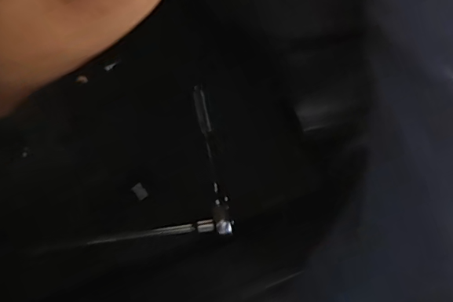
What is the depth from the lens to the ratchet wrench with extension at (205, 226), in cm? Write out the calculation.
Opposite edges: (33, 253), (201, 86)
Real size across the view ≈ 26.8 cm
Size in the image = √((201 − 33)² + (253 − 86)²) = 237 px
Focal length ≈ 470 px
Depth = focal length × real size / size in the image = 470 × 26.8 / 237 = 53.1 cm
